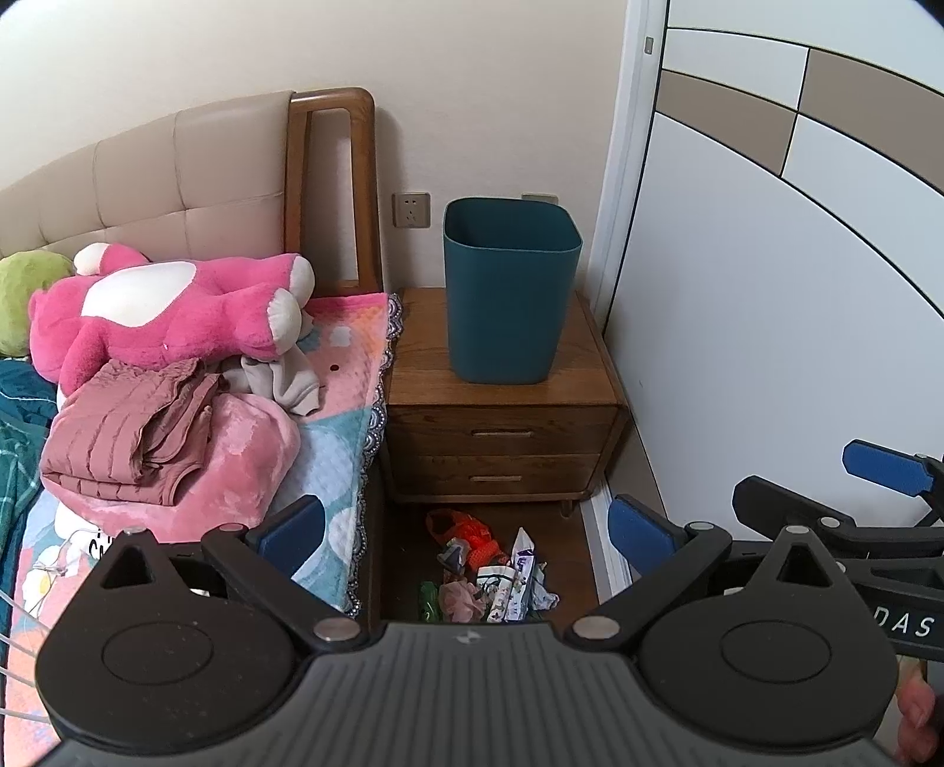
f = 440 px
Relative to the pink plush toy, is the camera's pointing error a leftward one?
no
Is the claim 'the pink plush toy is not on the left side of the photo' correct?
no
